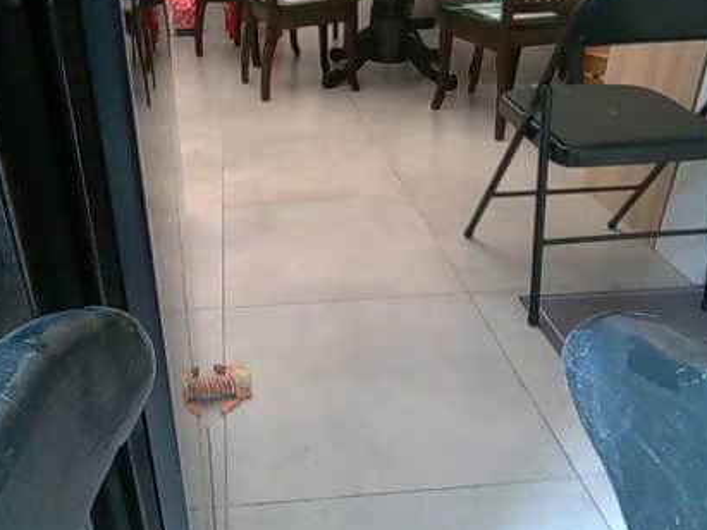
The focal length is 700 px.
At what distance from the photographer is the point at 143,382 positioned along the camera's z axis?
9.8 centimetres

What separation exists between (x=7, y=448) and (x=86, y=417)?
1.7 centimetres

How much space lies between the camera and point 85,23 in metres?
0.24

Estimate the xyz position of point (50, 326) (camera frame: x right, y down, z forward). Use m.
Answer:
(-0.036, 0.007, 0.080)

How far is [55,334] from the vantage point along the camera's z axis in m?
0.08

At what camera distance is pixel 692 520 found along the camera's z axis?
0.246 ft

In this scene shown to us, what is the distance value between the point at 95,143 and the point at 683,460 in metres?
0.23

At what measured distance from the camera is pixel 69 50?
0.775 feet

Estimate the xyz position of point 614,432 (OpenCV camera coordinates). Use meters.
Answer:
(0.032, 0.021, 0.090)

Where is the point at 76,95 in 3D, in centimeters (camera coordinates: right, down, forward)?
(-10.0, -6.1, 24.4)

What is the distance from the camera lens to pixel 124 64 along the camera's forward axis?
25.6cm

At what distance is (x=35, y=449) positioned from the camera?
2.53 inches

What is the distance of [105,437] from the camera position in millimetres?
85

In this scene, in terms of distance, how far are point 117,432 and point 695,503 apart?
6.8 centimetres

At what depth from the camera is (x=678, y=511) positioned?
0.253 feet

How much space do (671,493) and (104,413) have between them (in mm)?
66
